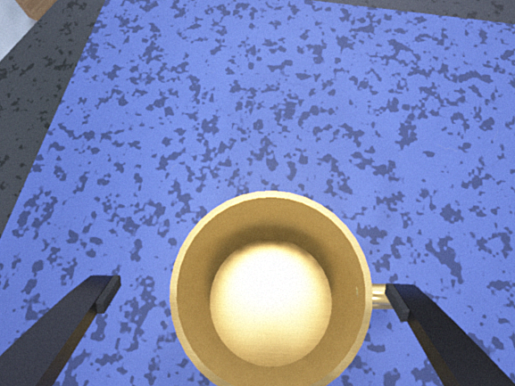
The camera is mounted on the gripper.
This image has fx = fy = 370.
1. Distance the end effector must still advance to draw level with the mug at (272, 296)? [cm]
10.6cm
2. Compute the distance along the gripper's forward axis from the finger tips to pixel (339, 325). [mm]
59mm
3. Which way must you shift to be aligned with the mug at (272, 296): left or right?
right
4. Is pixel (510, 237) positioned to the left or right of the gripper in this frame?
right
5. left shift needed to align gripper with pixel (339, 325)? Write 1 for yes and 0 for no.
0
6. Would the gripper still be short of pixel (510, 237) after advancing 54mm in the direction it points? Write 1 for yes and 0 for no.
1
